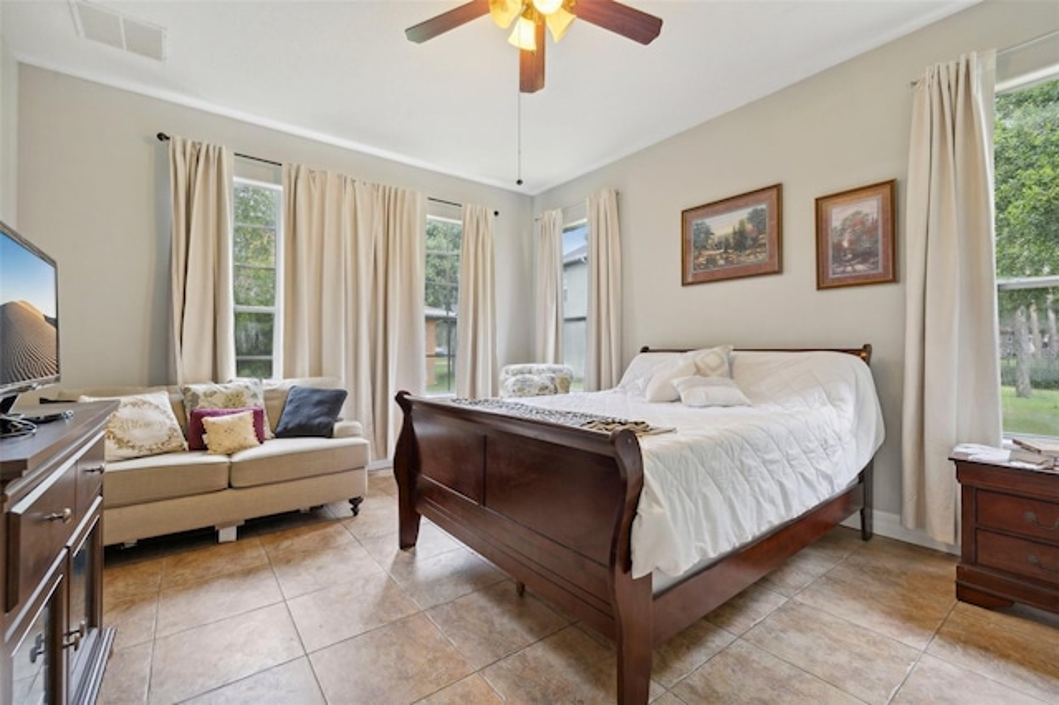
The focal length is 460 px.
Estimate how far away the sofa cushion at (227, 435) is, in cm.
287.7
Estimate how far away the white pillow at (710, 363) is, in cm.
305.5
